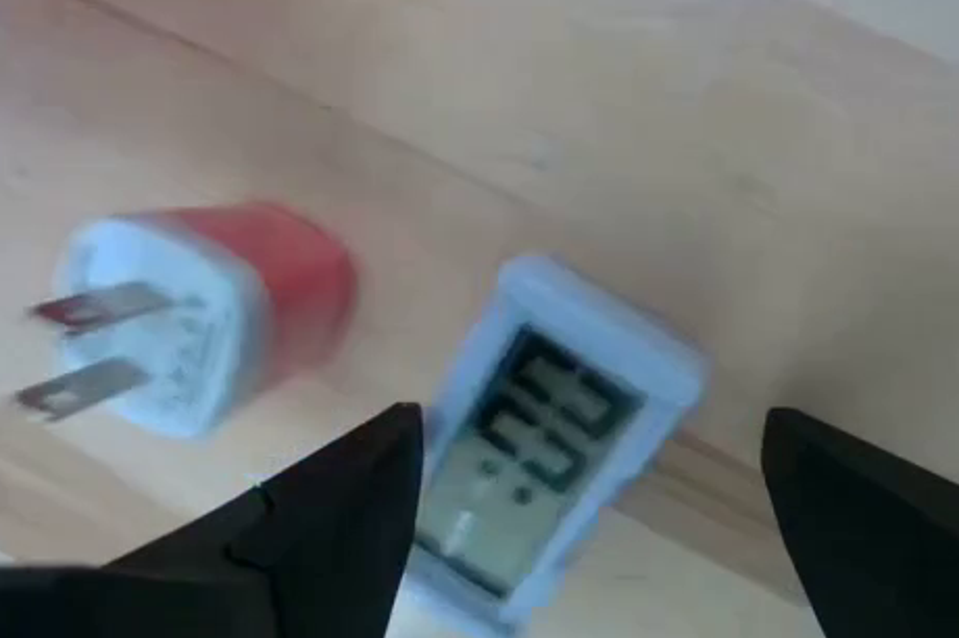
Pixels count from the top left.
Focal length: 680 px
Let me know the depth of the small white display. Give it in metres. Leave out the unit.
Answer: 0.108
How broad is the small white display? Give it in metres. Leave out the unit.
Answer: 0.032
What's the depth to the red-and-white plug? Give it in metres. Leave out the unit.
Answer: 0.095
